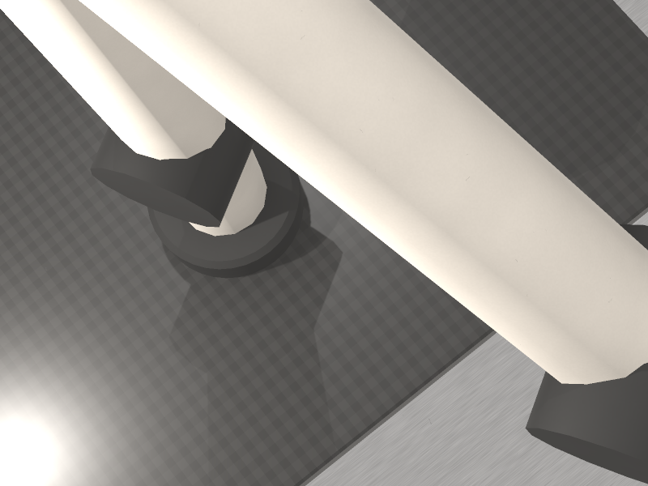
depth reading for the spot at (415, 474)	59.3 in
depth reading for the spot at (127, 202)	31.4 in
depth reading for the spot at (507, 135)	15.3 in
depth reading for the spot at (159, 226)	29.7 in
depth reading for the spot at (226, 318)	30.5 in
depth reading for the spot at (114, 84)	20.1 in
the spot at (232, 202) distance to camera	27.4 in
